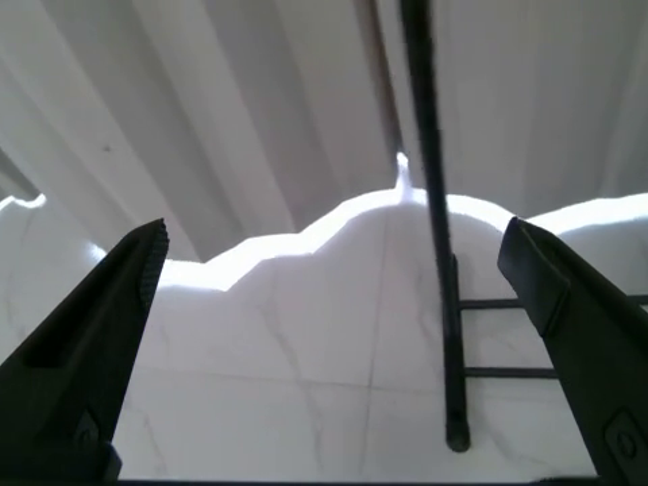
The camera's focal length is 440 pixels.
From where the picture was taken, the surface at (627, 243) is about 0.880m away.
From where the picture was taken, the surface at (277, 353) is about 0.914m away.
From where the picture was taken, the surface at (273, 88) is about 0.780m away.
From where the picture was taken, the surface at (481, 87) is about 0.730m away.
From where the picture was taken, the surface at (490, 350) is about 0.832m away.
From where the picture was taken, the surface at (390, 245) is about 1.011m away.
